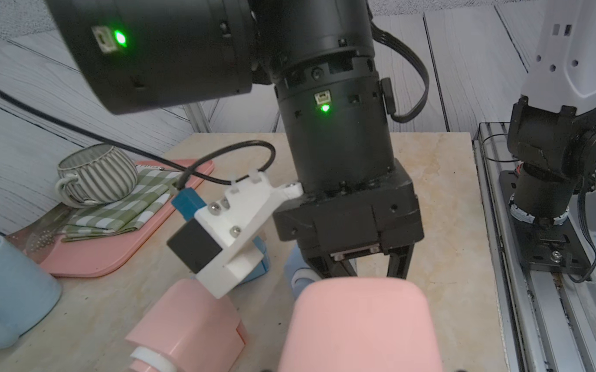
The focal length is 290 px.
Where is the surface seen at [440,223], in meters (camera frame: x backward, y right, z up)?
(-0.368, 0.196, -0.048)

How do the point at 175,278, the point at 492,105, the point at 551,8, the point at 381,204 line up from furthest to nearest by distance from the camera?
the point at 492,105
the point at 175,278
the point at 551,8
the point at 381,204

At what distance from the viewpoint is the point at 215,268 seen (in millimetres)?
176

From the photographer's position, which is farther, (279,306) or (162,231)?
(162,231)

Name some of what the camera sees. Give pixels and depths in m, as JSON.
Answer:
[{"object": "pink pencil sharpener", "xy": [361, 366], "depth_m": 0.074}]

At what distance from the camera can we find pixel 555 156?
26.7cm

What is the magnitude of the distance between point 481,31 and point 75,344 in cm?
73.4

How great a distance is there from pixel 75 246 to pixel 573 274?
654mm

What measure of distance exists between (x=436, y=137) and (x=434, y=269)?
0.343m

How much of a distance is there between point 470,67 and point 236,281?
1.947ft

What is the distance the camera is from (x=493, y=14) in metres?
0.496

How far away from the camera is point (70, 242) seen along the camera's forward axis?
50.7cm

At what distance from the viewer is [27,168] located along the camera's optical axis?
1.846 feet

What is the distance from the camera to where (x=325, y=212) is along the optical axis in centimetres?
12.4

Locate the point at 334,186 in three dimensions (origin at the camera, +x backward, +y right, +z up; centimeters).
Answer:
(-14.3, 1.9, -0.1)

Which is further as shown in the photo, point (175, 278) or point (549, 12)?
point (175, 278)

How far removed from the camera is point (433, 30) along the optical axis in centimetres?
54.6

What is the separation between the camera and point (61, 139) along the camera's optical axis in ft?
1.981
